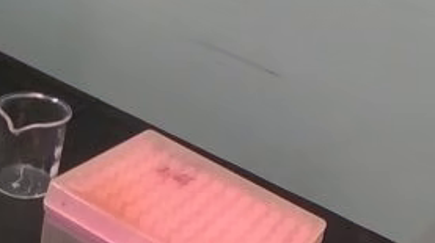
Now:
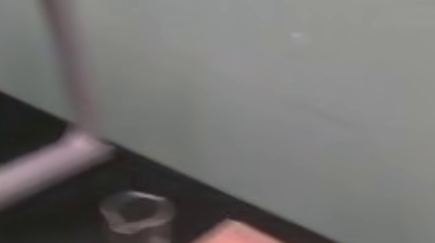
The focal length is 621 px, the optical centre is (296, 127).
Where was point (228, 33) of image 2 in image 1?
out of view
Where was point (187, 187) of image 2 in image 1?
[86, 103]
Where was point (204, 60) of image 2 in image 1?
out of view
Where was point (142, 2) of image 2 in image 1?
out of view
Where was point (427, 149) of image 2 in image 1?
[339, 98]
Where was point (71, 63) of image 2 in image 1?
out of view
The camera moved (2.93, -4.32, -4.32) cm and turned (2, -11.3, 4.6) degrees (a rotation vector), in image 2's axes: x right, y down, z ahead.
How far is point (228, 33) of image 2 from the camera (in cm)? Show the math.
Match in image 1: out of view, so can't triangulate
Estimated depth ≈ 79.7 cm
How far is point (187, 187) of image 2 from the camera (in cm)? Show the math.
Match in image 1: (86, 103)
Lens distortion: small
Without the rotation = (86, 103) rotated by (-2, 11.3, -4.6) degrees = (215, 137)
Shift in y = 137 - 187 = -50 px
Pixels from centre = 137 - 127 = 10 px
Depth = (focal length × move down - pixels from centre × move ahead) / shift = (621 × (-4.32) - 10 × (-4.32)) / (-50) = (-2682.72 - (-43.2)) / (-50) = -2639.52 / (-50) = 52.8 cm
